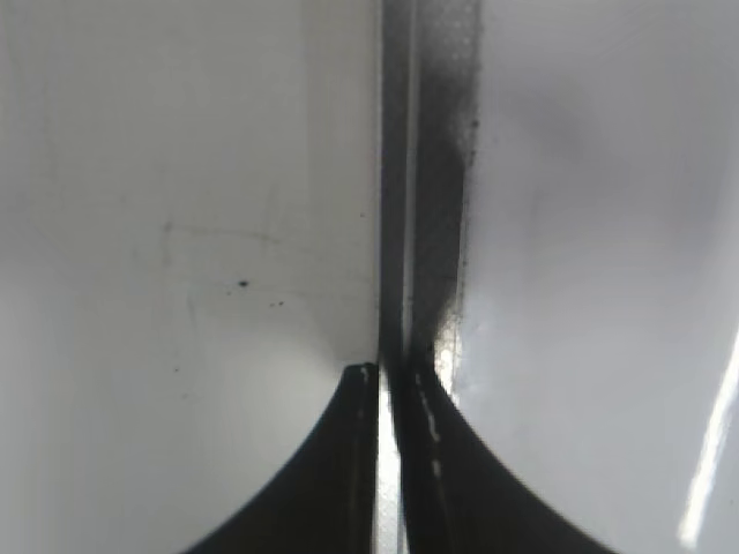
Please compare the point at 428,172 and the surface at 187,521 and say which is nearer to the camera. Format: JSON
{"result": "point at 428,172"}
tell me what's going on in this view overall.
it's a blurry close-up of a pale, whitish-grey surface with a dark grey strip running up and down it. dark gripper jaws come in from the bottom and meet around the lower part of the strip. there's a bright streak of light over on the lower right.
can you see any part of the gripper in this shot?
yes, its dark jaws are poking in at the bottom of the photo.
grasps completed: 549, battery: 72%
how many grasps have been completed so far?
549 grasps have been completed so far.
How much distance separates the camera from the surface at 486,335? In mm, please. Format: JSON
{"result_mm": 110}
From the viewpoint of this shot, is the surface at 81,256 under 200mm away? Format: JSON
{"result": true}
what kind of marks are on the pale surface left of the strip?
small dark specks and faint scratches
